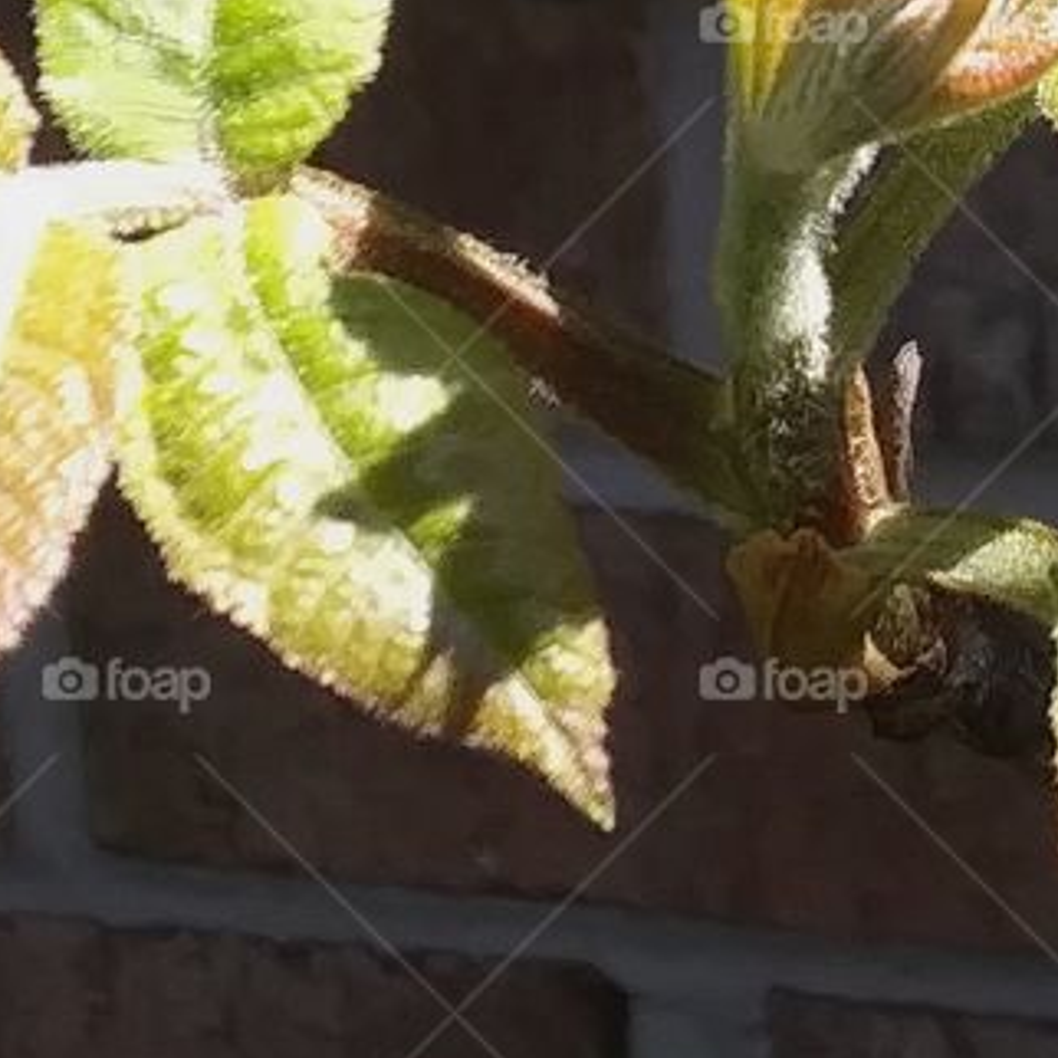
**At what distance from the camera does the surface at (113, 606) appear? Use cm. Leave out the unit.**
86.0

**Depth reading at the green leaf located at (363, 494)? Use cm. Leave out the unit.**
57.3

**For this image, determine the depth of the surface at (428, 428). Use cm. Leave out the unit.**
57.9

